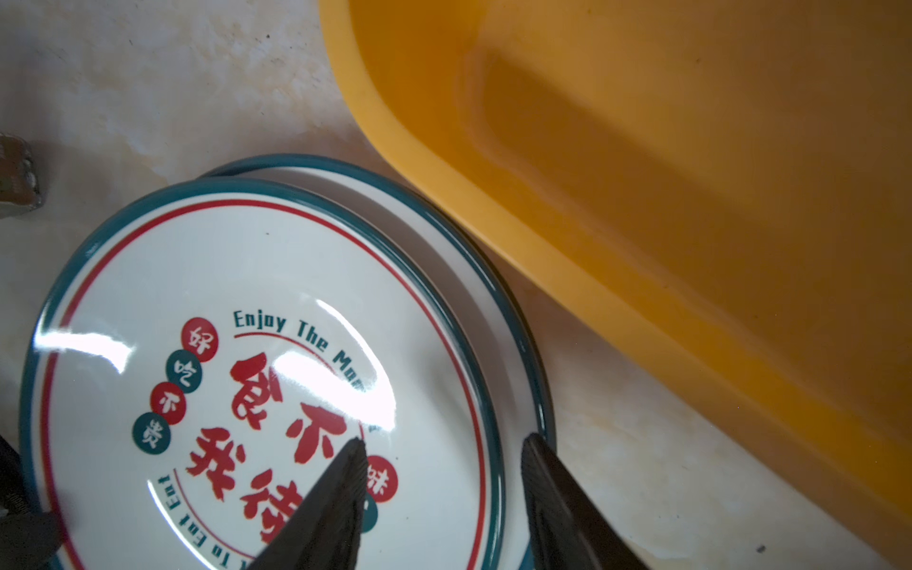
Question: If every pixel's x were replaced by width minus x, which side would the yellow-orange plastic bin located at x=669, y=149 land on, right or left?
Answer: left

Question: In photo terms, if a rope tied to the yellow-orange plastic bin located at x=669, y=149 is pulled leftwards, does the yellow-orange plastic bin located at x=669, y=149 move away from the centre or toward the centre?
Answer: toward the centre

